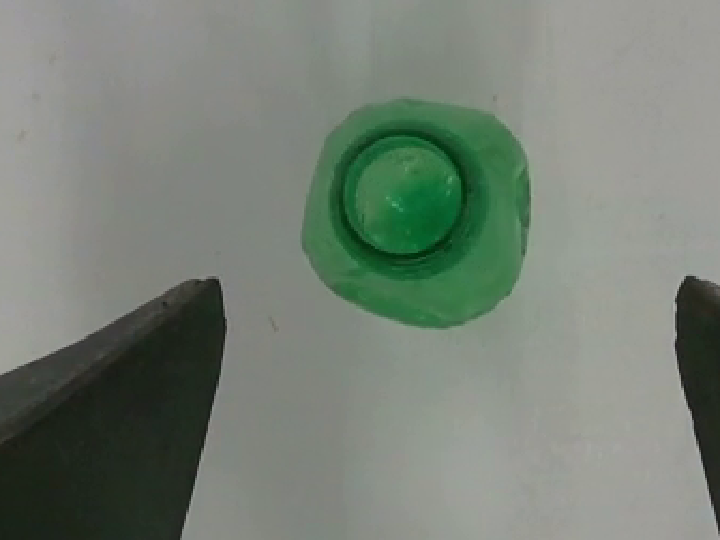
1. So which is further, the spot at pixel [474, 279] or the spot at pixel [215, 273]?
the spot at pixel [215, 273]
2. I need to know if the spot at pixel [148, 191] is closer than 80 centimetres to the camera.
yes
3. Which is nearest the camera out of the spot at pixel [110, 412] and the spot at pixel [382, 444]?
the spot at pixel [110, 412]
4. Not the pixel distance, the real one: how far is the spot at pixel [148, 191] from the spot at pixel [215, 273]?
4.0 centimetres
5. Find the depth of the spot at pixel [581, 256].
30.4 centimetres
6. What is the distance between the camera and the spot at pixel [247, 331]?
31.8 centimetres
